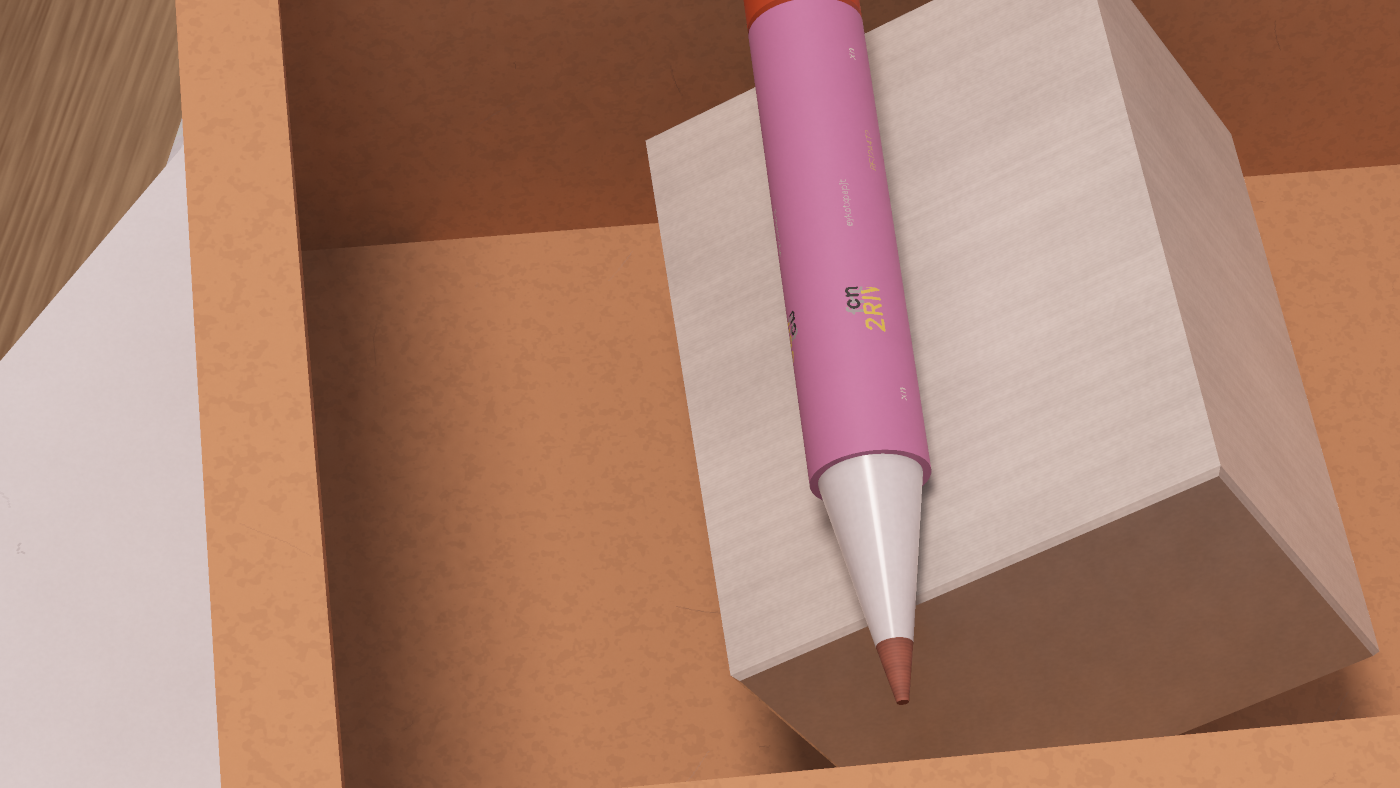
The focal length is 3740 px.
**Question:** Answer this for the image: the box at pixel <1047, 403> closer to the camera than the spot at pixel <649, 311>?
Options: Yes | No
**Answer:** Yes

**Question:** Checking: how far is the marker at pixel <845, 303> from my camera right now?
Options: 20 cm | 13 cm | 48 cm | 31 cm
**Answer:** 48 cm

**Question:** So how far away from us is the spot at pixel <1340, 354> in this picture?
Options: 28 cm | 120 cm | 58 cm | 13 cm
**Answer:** 58 cm

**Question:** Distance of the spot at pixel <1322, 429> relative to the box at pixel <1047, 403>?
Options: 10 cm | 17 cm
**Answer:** 10 cm

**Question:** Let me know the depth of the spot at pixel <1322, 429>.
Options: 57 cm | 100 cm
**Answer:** 57 cm

